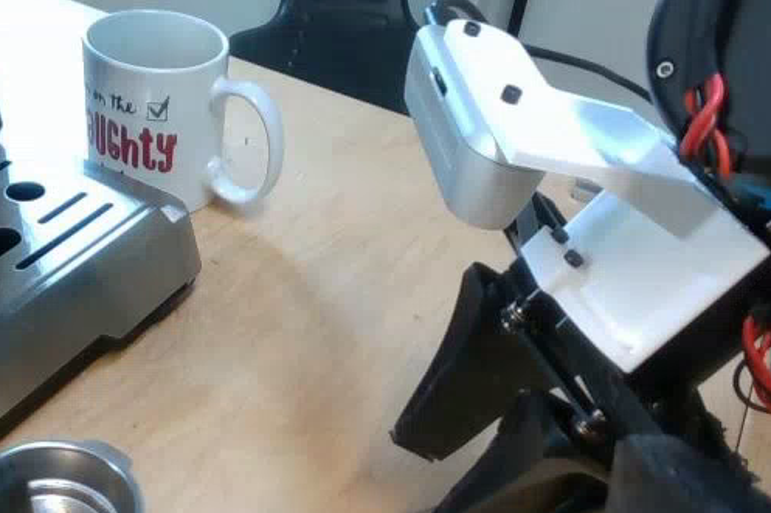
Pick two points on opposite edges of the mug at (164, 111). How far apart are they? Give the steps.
True span: about 10.9 cm
Endpoints: (86, 111), (278, 111)
Apparent span = 278 - 86 = 192 px
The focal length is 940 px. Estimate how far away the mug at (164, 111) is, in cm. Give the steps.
Depth = focal length * true span / apparent span = 940 * 10.9 / 192 = 53.4 cm
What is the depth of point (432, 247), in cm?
56.3
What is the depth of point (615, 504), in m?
0.12
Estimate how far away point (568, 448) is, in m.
0.27
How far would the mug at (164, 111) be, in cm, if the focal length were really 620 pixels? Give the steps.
Depth = focal length * true span / apparent span = 620 * 10.9 / 192 = 35.2 cm
